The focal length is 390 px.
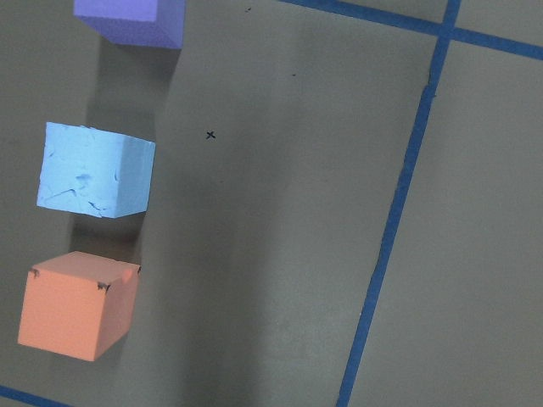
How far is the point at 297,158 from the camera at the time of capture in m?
0.327

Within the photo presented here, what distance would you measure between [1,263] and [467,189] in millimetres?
408

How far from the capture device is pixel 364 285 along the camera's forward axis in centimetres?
33.1

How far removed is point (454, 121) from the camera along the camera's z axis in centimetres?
31.7

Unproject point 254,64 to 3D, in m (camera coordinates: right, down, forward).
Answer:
(-0.015, -0.113, 0.323)

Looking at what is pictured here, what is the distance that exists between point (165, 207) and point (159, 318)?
9.8 centimetres

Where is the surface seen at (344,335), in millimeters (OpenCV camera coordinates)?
(62, 114, 335)

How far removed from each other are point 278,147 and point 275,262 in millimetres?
97

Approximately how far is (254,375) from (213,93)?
0.244 m

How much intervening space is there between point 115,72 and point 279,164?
0.159 m

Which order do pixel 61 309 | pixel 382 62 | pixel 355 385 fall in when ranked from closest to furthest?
pixel 61 309 → pixel 382 62 → pixel 355 385

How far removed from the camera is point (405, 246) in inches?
12.86

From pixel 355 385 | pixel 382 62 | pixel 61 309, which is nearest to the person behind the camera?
pixel 61 309

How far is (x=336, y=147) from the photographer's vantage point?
32.4 centimetres

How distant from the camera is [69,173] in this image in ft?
0.921

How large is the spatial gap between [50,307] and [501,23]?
0.406 m

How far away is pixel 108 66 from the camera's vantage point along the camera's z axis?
0.332 meters

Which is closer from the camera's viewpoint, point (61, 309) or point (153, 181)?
point (61, 309)

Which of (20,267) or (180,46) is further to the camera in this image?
(20,267)

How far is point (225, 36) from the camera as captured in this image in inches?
12.73

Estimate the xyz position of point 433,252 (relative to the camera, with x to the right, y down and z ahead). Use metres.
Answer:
(0.134, 0.042, 0.325)

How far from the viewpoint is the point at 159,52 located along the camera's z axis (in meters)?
0.328

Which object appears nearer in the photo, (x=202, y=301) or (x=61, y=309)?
(x=61, y=309)
